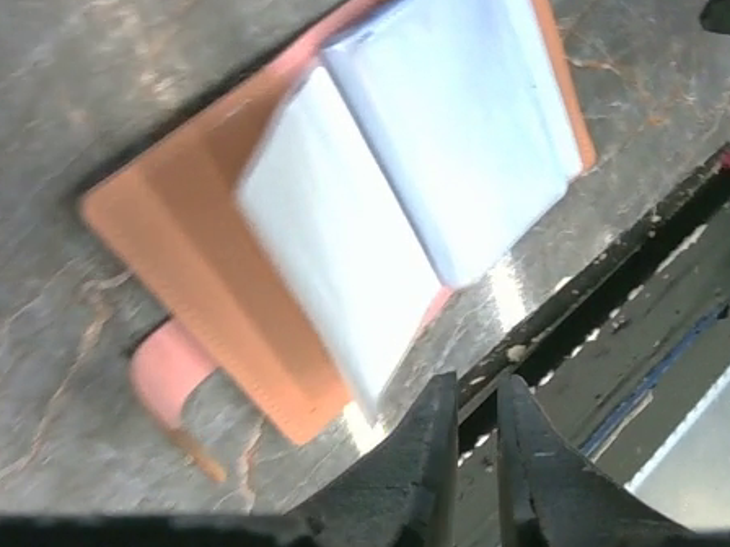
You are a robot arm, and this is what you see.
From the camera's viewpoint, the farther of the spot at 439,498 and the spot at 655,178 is the spot at 655,178.
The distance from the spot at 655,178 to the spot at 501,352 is 11.2 centimeters.
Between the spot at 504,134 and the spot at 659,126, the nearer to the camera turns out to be the spot at 504,134.
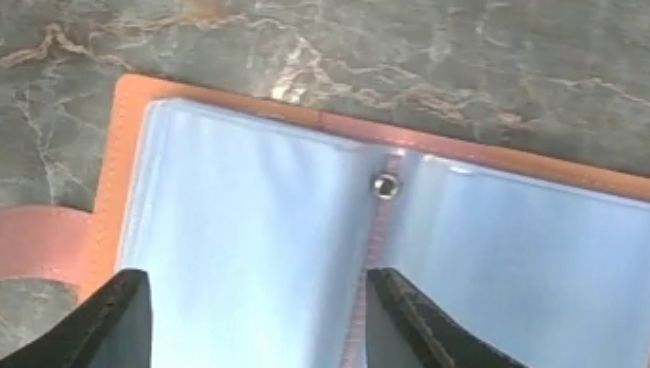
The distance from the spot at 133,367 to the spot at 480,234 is 10.1 centimeters.
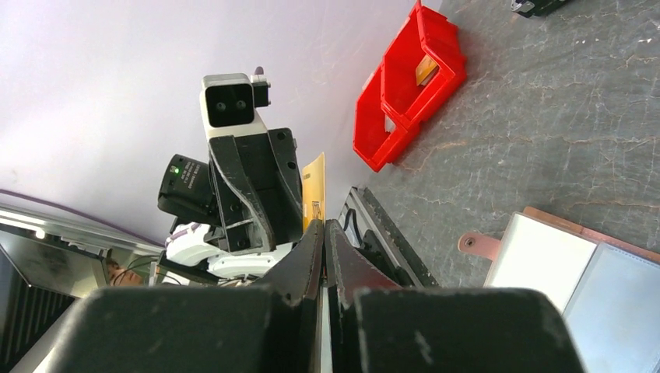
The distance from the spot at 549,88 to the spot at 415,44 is 31.4 centimeters.
